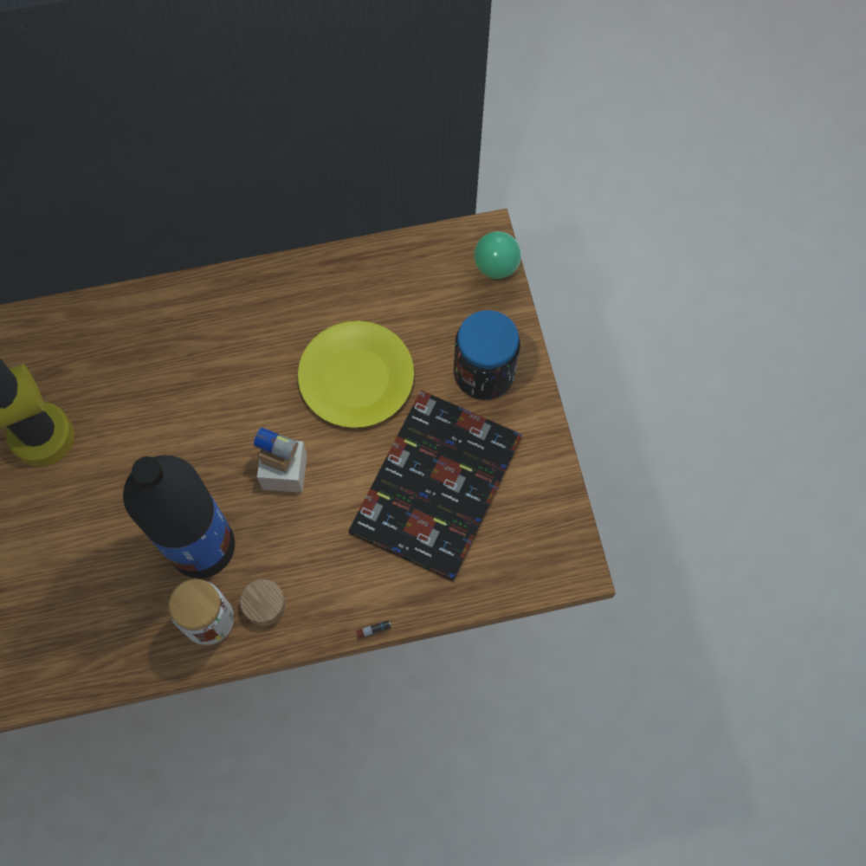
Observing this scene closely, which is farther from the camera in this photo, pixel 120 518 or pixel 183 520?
pixel 120 518

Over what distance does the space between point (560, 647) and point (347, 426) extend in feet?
3.074

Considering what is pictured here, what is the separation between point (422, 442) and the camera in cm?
151.4

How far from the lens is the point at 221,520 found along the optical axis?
4.513ft

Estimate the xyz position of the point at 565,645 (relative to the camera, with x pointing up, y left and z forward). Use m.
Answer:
(-0.427, -0.267, 2.252)

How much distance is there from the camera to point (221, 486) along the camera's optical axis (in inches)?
59.11

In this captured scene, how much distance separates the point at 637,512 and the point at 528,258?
639mm

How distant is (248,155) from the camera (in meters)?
1.716

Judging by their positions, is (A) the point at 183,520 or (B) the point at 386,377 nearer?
(A) the point at 183,520

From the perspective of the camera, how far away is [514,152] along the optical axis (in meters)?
2.661

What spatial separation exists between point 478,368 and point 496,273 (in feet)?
0.607

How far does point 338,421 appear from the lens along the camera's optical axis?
59.65 inches

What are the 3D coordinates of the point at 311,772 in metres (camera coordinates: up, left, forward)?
(-0.655, 0.235, 2.164)

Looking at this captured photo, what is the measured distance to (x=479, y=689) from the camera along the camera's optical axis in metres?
2.221

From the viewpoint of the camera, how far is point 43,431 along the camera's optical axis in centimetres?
146.2

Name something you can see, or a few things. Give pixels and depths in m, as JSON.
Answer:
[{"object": "battery", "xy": [275, 443], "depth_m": 1.402}, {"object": "jar", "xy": [486, 354], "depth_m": 1.443}]

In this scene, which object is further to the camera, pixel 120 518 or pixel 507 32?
pixel 507 32

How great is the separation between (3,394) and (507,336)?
62.4cm
